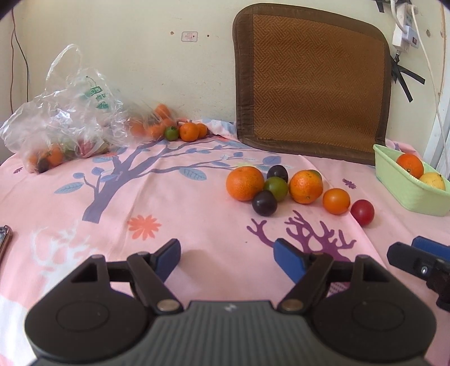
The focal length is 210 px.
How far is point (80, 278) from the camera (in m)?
0.07
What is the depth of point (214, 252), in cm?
16.7
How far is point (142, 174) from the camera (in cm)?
26.1
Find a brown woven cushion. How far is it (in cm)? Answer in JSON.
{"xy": [313, 73], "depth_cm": 37.1}
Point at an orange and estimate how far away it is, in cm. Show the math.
Position in the image: (246, 181)
Endpoints: (230, 195), (258, 170)
Apparent size = √((258 - 230)² + (195 - 170)²) = 38 px
Real size ≈ 4.1 cm
Depth = focal length · real size / apparent size = 210 · 4.1 / 38 = 22.7 cm
